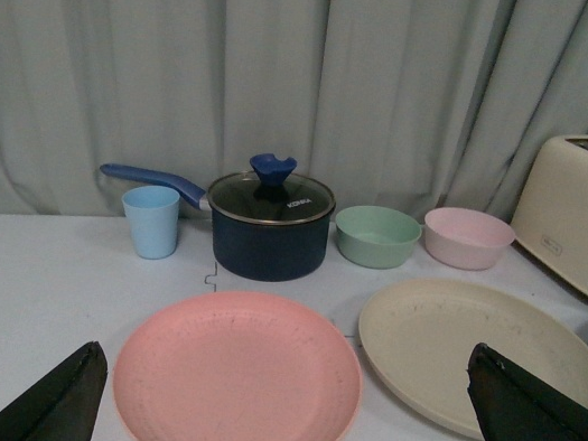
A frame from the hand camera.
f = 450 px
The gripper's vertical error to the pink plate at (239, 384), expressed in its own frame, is 253 mm down.
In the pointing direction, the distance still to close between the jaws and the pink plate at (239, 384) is 229 mm.
